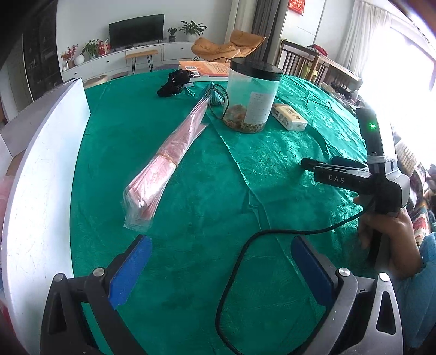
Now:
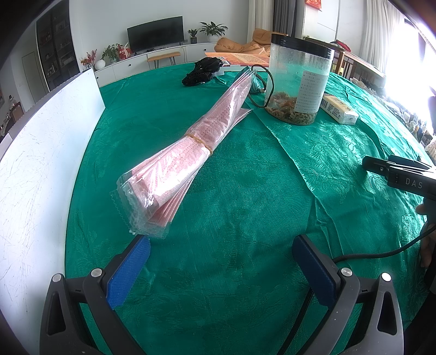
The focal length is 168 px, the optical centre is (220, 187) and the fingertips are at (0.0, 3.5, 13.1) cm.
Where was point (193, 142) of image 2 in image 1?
[164, 159]
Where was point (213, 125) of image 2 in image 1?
[177, 145]
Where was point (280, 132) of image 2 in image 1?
[230, 140]
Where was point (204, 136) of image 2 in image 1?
[171, 154]
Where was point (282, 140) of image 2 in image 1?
[231, 146]
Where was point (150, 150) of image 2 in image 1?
[133, 155]
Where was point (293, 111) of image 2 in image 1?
[243, 123]
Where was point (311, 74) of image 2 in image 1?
[257, 94]
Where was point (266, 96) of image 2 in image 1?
[223, 110]
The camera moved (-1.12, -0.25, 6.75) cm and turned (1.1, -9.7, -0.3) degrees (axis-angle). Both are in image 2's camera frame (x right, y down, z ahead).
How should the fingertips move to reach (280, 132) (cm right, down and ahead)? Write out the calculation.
In image 1: (230, 140)
Lens distortion: too large to triangulate
Depth by eye ≈ 18.5 cm
Right of the camera ≈ 7.2 cm
Down from the camera ≈ -6.5 cm
Offset = (right, down, depth) - fingertips = (7.2, -6.5, 18.5) - (0.0, 3.5, 13.1) = (7.2, -10.0, 5.4) cm
Between the fingers? no
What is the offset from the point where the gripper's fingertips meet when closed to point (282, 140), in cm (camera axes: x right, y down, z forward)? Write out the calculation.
In image 1: (231, 146)
Lens distortion: too large to triangulate
Depth by eye ≈ 17.6 cm
Right of the camera ≈ 7.0 cm
Down from the camera ≈ -5.3 cm
Offset = (right, down, depth) - fingertips = (7.0, -5.3, 17.6) - (0.0, 3.5, 13.1) = (7.0, -8.8, 4.5) cm
Between the fingers? no
